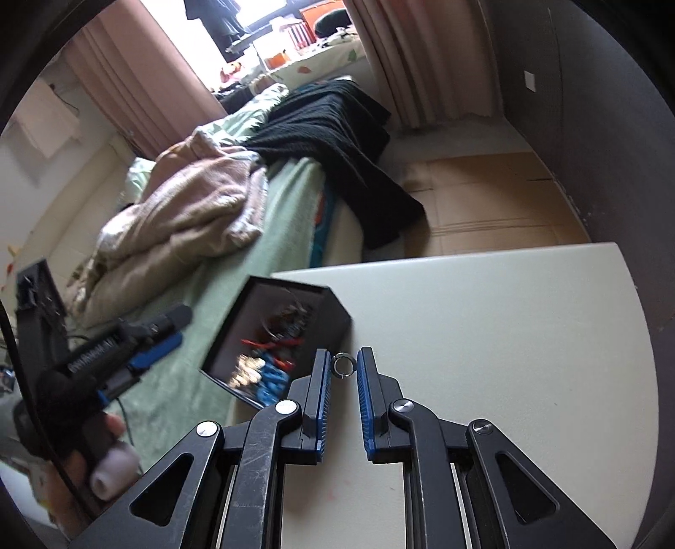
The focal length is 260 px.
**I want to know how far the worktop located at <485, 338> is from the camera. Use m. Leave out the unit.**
0.197

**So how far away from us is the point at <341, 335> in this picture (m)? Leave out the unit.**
0.254

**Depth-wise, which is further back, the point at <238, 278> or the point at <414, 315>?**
point at <238, 278>

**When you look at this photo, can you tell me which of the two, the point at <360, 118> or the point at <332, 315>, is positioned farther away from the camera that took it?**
point at <360, 118>

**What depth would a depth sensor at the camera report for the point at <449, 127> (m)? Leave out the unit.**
1.164

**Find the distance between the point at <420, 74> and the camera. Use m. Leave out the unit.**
0.942

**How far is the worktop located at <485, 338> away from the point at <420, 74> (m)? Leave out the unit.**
1.393

